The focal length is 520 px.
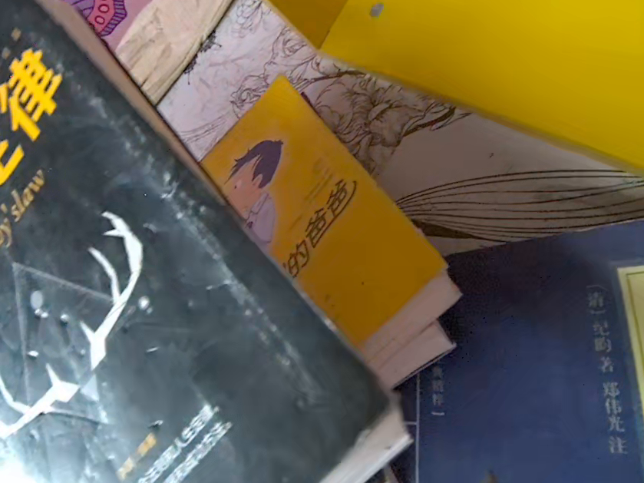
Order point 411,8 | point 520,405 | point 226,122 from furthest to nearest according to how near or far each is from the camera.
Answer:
point 226,122 → point 411,8 → point 520,405

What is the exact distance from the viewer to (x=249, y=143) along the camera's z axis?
329 millimetres

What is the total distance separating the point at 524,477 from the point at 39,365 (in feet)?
0.56

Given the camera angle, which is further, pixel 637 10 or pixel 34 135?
pixel 637 10

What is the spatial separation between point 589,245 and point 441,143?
0.391ft

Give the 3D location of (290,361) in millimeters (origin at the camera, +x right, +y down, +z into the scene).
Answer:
(-8, 27, 128)

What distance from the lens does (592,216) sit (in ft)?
0.81

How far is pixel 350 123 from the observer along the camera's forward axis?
1.143 feet

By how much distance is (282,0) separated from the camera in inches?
13.13

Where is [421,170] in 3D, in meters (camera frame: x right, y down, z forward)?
(0.056, -0.039, 0.306)

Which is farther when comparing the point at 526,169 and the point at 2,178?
the point at 526,169

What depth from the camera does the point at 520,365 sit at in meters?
0.21

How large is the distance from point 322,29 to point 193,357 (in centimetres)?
28.2

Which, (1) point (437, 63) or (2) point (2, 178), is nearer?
(2) point (2, 178)

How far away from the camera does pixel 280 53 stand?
0.41 metres

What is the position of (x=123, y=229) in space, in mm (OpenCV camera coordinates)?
(-63, -4, 160)

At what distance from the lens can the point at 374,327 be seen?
200 mm

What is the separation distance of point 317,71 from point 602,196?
213 millimetres

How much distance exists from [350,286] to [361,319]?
0.052 feet

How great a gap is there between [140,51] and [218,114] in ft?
0.52

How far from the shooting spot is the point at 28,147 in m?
0.18

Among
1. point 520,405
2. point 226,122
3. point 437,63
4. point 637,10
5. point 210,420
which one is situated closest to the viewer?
point 210,420

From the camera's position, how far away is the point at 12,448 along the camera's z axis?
16.6 cm
